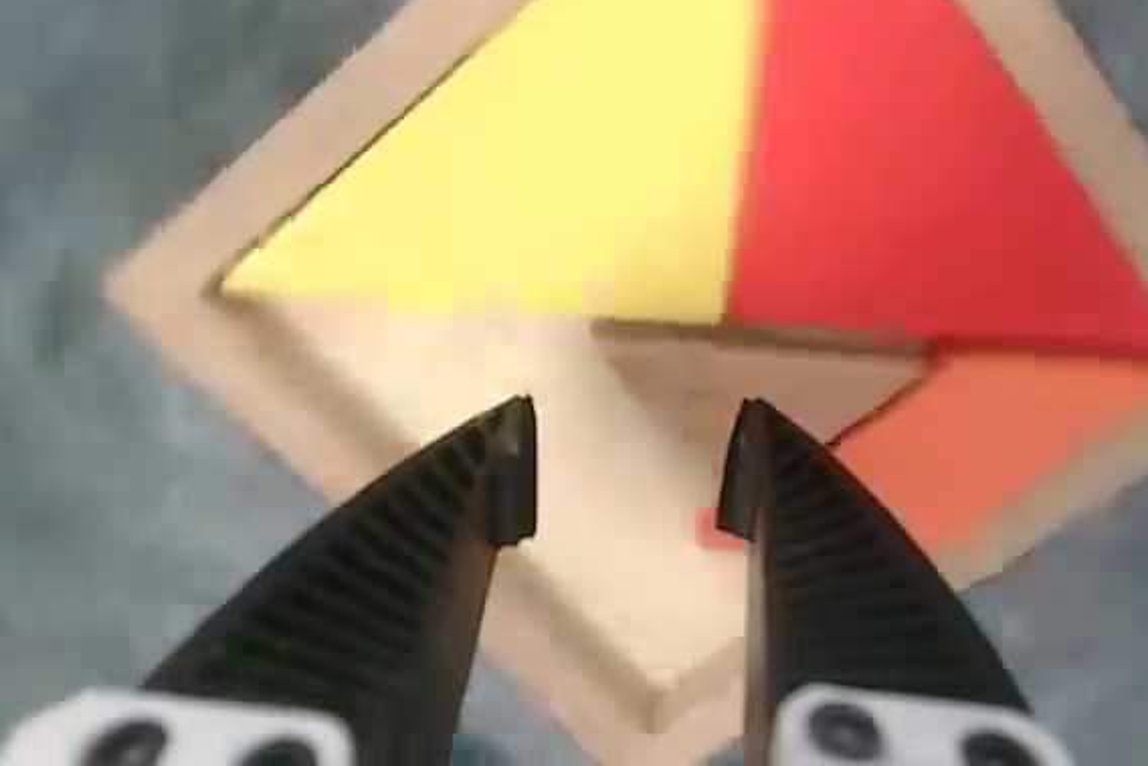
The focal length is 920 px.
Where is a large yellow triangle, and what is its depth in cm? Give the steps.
Pixel: (562, 178)
Edges: (495, 37), (726, 284)
Size in the image = √((726 - 495)² + (284 - 37)²) = 338 px
Physical size ≈ 4.8 cm
Depth = focal length × physical size / size in the image = 920 × 4.8 / 338 = 13.1 cm
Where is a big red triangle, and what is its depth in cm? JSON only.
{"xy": [912, 209], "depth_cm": 13.3}
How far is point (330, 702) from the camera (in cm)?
7.8
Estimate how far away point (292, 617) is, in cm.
8.6
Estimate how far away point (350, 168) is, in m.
0.129
